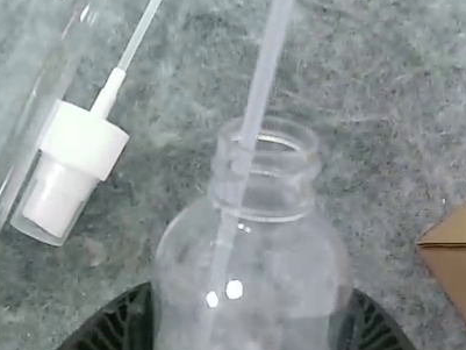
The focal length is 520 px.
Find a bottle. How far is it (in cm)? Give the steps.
Position in the image: (248, 338)
Endpoints: (157, 307), (340, 308)
Size in the image = √((340 - 157)² + (308 - 307)²) = 183 px
True size ≈ 4.3 cm
Depth = focal length × true size / size in the image = 520 × 4.3 / 183 = 12.2 cm
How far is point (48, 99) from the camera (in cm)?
17.0
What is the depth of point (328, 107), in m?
0.19
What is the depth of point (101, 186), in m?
0.17
